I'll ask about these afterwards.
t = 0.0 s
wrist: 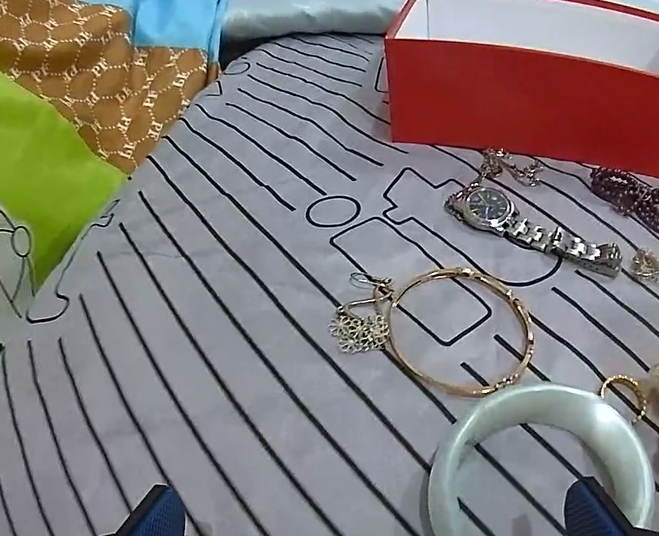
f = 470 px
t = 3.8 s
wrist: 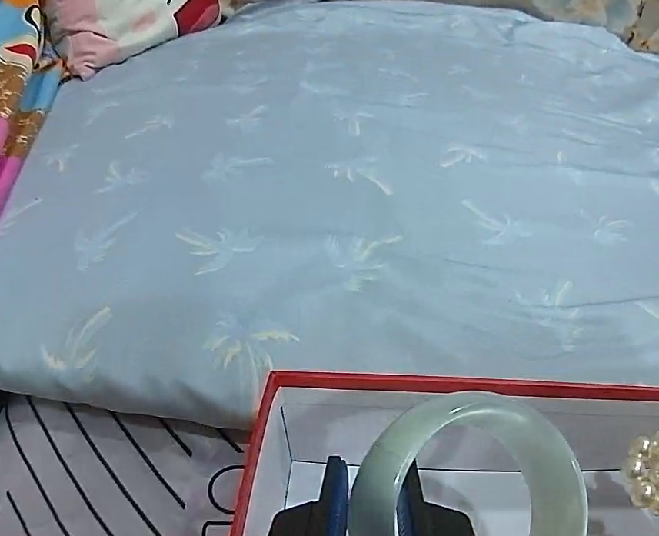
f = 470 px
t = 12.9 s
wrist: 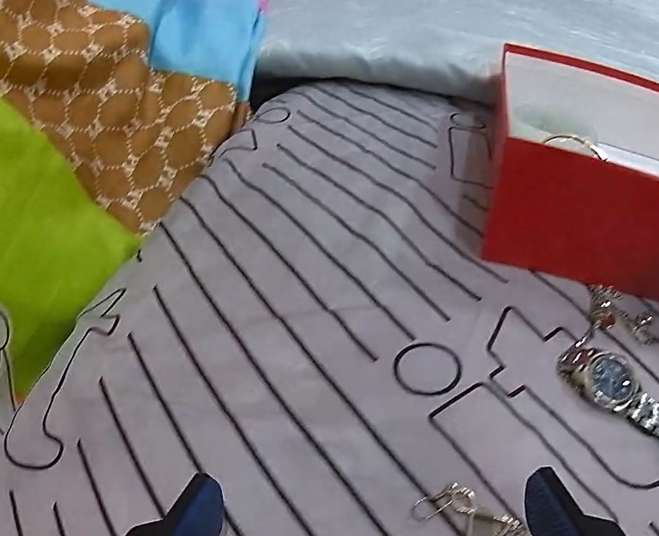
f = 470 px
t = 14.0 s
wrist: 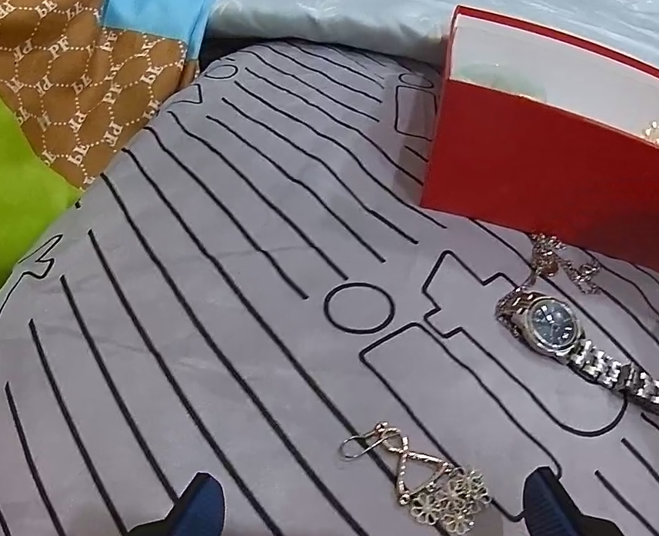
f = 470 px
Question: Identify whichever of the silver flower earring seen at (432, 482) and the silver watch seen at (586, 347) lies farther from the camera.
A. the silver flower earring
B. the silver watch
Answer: B

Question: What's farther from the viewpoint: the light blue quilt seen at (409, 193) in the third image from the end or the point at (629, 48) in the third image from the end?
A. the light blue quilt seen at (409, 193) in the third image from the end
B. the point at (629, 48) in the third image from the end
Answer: B

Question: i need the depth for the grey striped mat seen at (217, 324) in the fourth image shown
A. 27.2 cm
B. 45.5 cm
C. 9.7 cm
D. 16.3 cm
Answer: D

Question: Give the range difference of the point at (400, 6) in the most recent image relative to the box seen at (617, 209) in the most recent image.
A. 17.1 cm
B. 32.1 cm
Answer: A

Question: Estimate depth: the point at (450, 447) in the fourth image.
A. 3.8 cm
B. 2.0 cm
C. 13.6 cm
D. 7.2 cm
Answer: C

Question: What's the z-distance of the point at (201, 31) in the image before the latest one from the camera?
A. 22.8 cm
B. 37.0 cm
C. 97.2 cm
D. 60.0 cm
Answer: B

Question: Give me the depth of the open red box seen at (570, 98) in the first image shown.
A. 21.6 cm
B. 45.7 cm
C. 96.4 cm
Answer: A

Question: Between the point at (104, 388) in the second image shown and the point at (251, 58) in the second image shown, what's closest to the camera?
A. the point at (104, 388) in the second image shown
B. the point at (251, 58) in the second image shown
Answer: A

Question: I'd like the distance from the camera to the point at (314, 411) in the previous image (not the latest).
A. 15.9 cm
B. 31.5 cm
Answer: A

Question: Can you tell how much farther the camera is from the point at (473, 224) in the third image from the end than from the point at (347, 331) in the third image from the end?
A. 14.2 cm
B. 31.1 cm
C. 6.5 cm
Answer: C

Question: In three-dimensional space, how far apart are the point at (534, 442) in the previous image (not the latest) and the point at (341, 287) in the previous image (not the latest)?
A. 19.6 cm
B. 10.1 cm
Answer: B

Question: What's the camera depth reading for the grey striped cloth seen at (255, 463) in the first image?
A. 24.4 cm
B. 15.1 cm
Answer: B

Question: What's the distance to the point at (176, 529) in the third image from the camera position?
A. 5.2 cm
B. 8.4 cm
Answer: B

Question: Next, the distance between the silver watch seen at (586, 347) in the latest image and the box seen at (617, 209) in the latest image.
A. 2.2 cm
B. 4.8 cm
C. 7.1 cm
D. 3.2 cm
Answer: C

